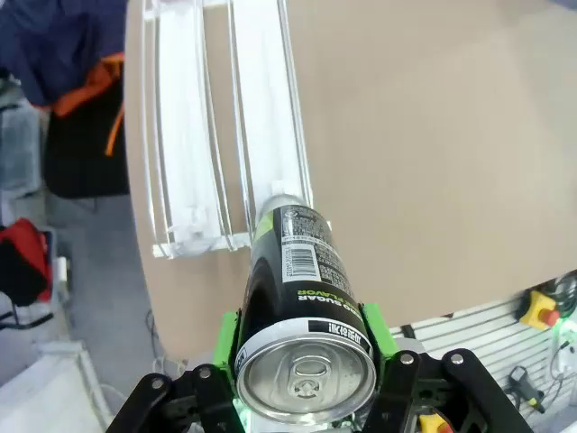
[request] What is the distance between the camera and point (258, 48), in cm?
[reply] 41.3 cm
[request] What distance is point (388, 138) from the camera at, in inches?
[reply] 17.5 in
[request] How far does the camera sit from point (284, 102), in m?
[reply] 0.423 m
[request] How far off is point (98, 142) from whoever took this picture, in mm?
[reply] 877 mm
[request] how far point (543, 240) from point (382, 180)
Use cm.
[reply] 34.8 cm
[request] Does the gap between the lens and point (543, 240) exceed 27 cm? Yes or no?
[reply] yes
